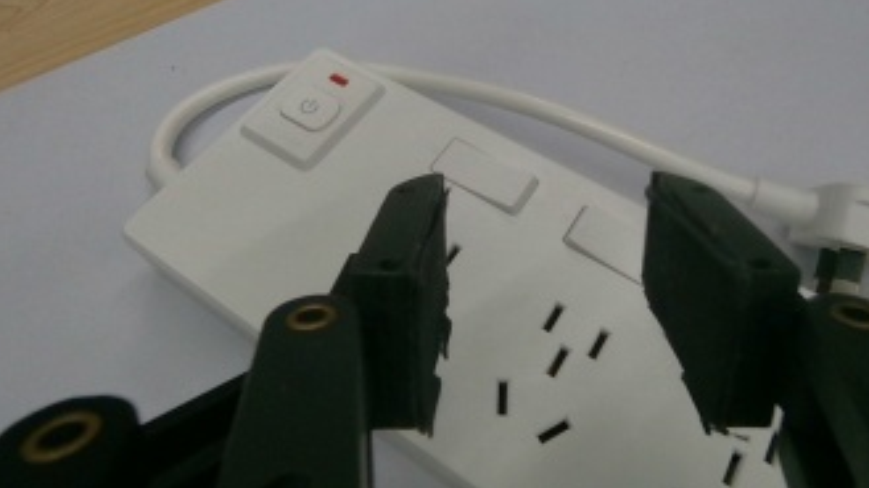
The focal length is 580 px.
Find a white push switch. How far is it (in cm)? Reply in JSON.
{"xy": [487, 178], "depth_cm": 16.3}
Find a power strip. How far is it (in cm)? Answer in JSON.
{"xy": [569, 426], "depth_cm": 13.0}
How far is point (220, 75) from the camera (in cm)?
22.0
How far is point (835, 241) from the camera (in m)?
0.154
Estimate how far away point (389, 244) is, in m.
0.081
